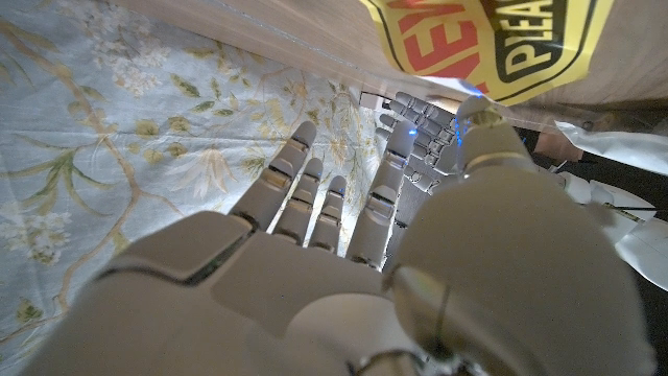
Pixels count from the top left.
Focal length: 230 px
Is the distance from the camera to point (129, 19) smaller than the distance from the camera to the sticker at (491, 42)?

no

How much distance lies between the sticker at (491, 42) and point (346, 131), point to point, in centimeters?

roughly 64.0 cm

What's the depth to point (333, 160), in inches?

roughly 28.4 in

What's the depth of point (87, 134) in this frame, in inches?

roughly 13.8 in

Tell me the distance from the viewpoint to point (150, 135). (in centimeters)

roughly 40.3 cm

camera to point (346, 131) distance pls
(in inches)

roughly 29.9 in

